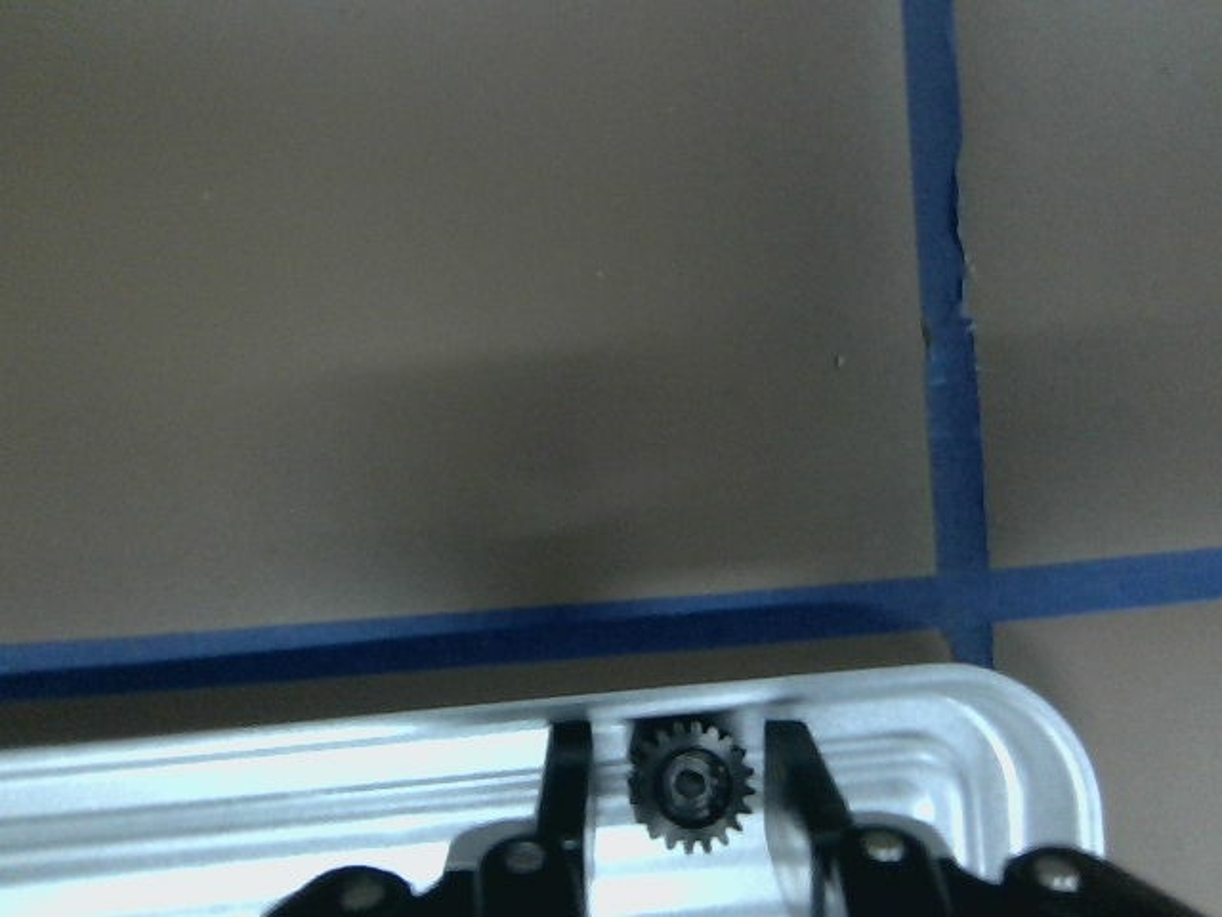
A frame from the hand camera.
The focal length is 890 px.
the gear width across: 2.0 centimeters
